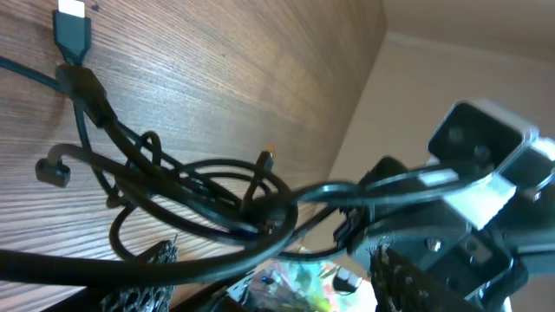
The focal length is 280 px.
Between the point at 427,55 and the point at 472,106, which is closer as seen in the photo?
the point at 472,106

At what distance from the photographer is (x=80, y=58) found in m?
0.206

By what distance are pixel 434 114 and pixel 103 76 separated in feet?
2.836

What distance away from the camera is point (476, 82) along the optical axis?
0.796 m

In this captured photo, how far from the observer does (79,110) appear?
215 mm

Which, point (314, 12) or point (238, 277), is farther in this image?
point (238, 277)

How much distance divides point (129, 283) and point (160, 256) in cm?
1.6

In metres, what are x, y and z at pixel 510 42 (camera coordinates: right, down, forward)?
(0.597, -0.296, 0.715)

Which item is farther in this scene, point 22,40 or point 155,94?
point 155,94

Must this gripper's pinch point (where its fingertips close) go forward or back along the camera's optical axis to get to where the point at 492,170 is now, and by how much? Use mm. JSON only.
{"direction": "forward", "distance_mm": 68}

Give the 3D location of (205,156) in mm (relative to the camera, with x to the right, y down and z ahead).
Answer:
(-96, -1, 376)

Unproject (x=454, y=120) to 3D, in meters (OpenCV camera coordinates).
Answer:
(0.111, -0.023, 0.175)

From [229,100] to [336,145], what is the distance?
22.98 inches

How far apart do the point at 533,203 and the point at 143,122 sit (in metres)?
0.329

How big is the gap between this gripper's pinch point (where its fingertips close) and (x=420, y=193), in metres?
0.104

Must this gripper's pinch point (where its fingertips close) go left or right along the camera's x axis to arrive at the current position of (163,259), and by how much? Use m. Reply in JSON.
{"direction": "left", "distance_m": 0.033}

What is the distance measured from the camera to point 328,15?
20.36 inches

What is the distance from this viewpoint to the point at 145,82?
0.260 m

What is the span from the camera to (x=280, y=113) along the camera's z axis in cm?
50.6

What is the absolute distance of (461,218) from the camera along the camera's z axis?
0.542ft

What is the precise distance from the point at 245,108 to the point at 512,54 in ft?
2.609

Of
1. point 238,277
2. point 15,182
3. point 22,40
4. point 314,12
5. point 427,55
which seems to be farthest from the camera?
point 427,55

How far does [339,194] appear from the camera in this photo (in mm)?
144

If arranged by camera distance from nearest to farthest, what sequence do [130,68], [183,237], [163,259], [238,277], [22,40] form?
1. [163,259]
2. [22,40]
3. [130,68]
4. [183,237]
5. [238,277]

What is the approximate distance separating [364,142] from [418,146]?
0.527 feet

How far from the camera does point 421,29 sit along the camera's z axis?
0.813m

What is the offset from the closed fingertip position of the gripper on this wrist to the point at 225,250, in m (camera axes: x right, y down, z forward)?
(-0.098, 0.142, 0.431)
